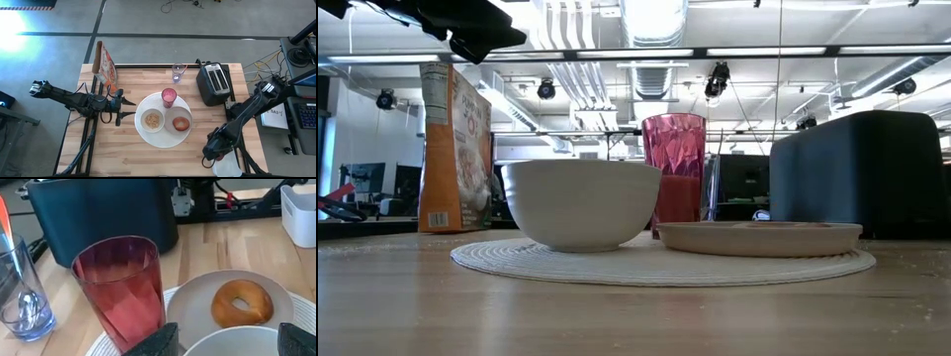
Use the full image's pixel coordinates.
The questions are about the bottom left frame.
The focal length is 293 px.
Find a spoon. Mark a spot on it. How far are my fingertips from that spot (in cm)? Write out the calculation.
Where the fingertips would meet: pixel (229, 335), depth ≈ 11.0 cm
Spoon: pixel (23, 302), depth ≈ 40.8 cm
Ahead = object depth - fingertip depth = 40.8 - 11.0 = 29.8 cm
Right of the fingertips ≈ -26.2 cm
Down from the fingertips ≈ 0.7 cm
Total distance = √(ahead² + right² + down²) = √(29.8² + (-26.2)² + 0.7²) = 39.7 cm
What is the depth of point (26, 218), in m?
2.953
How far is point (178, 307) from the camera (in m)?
0.454
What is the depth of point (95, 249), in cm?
32.4
